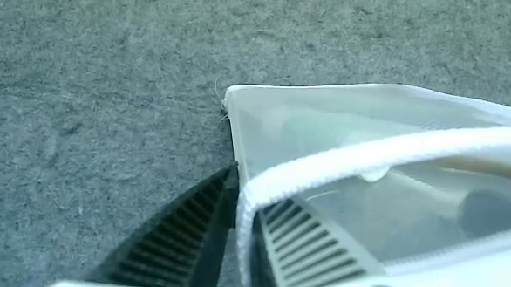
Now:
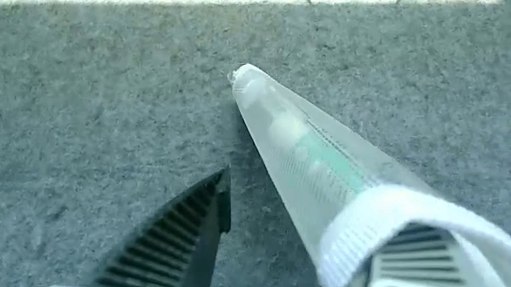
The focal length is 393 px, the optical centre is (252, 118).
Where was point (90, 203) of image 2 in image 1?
[106, 125]
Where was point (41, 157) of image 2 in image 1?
[62, 71]
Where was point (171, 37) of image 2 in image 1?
out of view
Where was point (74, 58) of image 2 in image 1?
out of view
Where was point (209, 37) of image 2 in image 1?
out of view
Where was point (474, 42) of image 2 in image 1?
out of view
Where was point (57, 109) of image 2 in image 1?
[84, 27]
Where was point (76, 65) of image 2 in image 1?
out of view
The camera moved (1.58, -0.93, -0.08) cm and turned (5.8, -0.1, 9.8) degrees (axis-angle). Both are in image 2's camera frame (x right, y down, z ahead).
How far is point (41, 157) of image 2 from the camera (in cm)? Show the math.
In image 1: (62, 71)
Lens distortion: small
With the camera's turn undone = (62, 71) rotated by (-5.8, 0.1, -9.8) degrees = (62, 144)
Disparity in x = 62 - 41 = 21 px
Pixels from centre = 62 - 252 = -190 px
Depth = (focal length × move right - pixels from centre × move ahead) / disparity = (393 × 1.58 - (-190) × (-0.08)) / 21 = (620.94 - 15.2) / 21 = 605.74 / 21 = 28.8 cm
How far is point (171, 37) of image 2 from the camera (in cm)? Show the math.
In image 1: out of view, so can't triangulate
Depth ≈ 32.4 cm
